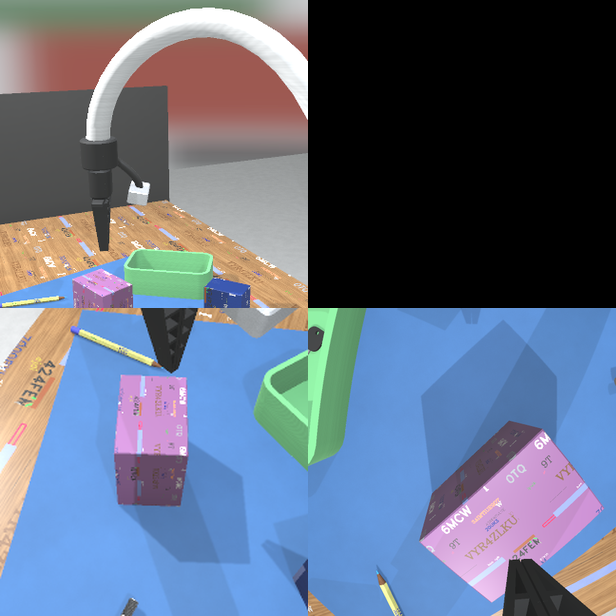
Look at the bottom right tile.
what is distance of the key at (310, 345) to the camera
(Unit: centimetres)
It's about 21.2 cm away.
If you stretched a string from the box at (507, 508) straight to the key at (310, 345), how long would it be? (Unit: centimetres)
Somewhere around 22.4 cm.
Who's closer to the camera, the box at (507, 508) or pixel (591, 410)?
The box at (507, 508) is closest.
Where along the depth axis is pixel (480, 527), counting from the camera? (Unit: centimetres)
About 15.3 cm from the camera.
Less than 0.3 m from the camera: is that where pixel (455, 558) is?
yes
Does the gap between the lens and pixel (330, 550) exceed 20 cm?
yes
